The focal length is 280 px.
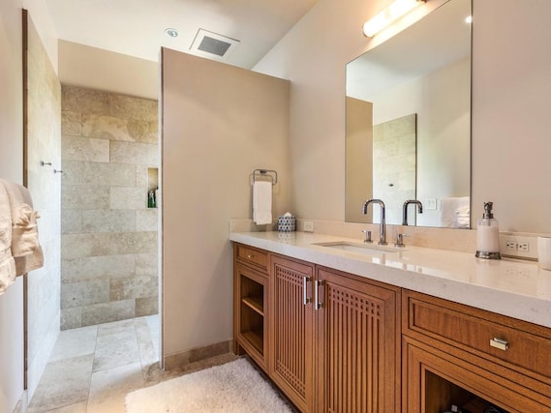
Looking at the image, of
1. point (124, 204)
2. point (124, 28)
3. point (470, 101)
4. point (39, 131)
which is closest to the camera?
point (470, 101)

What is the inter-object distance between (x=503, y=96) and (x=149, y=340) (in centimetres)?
296

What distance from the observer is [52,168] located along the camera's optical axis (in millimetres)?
2397

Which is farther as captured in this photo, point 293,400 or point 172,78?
point 172,78

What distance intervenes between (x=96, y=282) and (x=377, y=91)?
10.3ft

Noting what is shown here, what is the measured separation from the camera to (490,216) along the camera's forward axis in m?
1.16

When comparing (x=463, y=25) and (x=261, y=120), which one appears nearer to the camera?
(x=463, y=25)

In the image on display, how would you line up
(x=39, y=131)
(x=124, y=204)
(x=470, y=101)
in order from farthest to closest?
(x=124, y=204), (x=39, y=131), (x=470, y=101)

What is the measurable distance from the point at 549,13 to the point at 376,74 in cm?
84

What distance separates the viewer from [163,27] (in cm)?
235

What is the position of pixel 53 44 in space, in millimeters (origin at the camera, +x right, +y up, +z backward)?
(-1861, 1365, -2331)

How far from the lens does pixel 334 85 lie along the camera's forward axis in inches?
82.1

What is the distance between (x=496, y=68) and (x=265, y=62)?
220cm

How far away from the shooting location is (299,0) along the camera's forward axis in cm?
218

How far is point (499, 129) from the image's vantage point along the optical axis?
1.21 meters

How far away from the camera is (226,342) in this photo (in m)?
2.23

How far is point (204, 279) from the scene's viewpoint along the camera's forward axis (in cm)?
215

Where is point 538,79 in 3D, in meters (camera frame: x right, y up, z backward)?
(1.02, 0.49, -1.10)

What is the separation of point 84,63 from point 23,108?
1.32m

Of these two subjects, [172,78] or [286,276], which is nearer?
[286,276]

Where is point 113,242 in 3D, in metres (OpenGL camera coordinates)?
(-1.73, -0.38, -2.98)

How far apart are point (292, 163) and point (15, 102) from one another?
187 centimetres

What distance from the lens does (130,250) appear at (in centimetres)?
305
